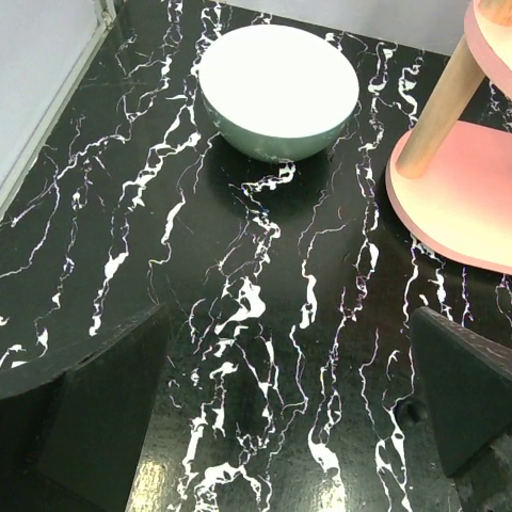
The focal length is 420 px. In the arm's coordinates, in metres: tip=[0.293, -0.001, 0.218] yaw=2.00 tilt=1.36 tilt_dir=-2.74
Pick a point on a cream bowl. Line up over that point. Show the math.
Cream bowl: at (280, 90)
Going straight down, the gripper lands at: (256, 407)
Offset right in the image ~ 0.004 m
Offset up in the image ~ 0.321 m
Image right, in the arm's axes = (cos(yaw), sin(yaw)) = (cos(2.00), sin(2.00)) = (-0.416, 0.909)
Image up, in the arm's axes = (-sin(yaw), cos(yaw)) = (-0.909, -0.416)
Move = offset right * image right + offset up * image up = 0.004 * (-0.416, 0.909) + 0.321 * (-0.909, -0.416) = (-0.293, -0.130) m
Goal = tip + move = (0.293, -0.001) + (-0.293, -0.130) = (0.000, -0.131) m
Distance to move = sqrt((-0.293)**2 + (-0.130)**2) = 0.321 m
Lined up to begin with (within 0.02 m)? 0.321 >= 0.02, so no
